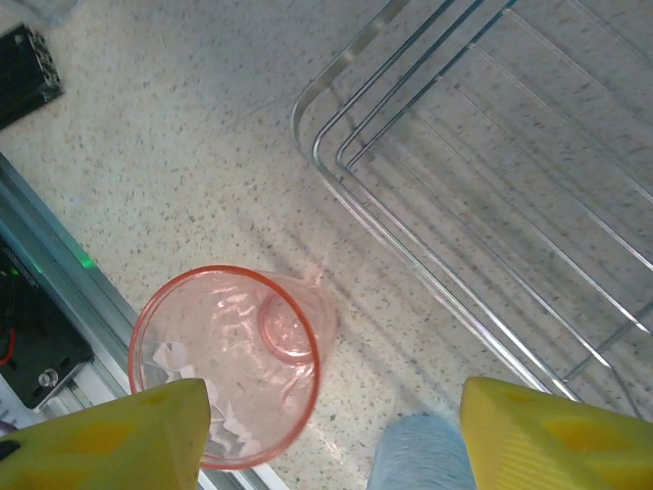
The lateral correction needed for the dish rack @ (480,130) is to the right.
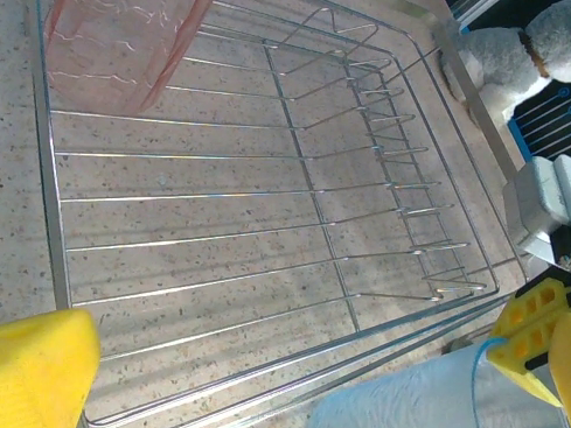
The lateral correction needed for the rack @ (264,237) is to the left.
